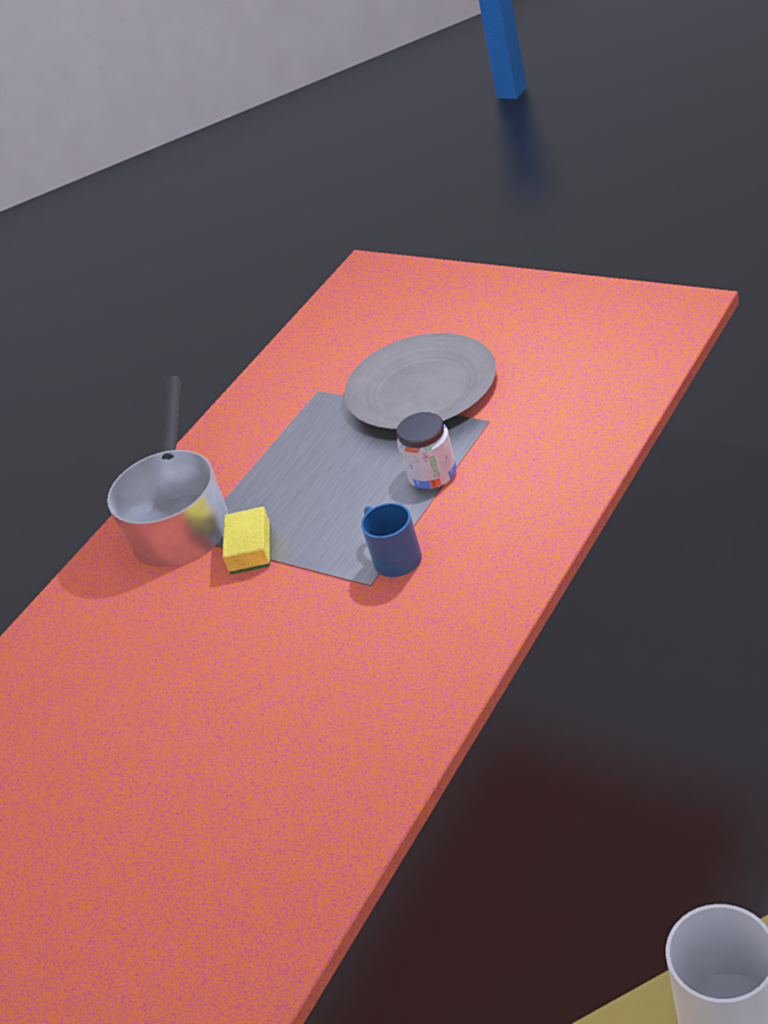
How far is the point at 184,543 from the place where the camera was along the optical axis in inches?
83.93

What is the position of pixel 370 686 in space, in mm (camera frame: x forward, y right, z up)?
(1881, -18, -235)

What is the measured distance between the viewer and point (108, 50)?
4.859 m

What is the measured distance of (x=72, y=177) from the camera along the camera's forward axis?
16.581 feet

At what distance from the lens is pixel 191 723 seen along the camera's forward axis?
75.04 inches

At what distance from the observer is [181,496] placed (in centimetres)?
227.6

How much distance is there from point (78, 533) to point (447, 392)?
1.497 m

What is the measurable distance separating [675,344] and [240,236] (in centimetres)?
244.9

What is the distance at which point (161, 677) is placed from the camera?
1986 mm

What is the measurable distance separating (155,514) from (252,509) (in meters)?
0.197

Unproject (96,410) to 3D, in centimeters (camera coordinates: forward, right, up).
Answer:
(390.7, -80.5, 28.4)

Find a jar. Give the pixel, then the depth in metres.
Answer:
(426,450), 2.097 metres

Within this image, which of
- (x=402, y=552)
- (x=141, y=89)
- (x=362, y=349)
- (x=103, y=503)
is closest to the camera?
(x=402, y=552)

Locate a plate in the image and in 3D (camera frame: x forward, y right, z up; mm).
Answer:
(420, 378), at (2367, 62, 227)

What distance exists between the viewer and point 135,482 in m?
2.227

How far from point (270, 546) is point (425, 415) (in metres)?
0.310

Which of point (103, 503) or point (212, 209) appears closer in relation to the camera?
point (103, 503)

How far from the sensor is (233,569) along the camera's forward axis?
2.103 meters

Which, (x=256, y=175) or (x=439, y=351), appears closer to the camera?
(x=439, y=351)
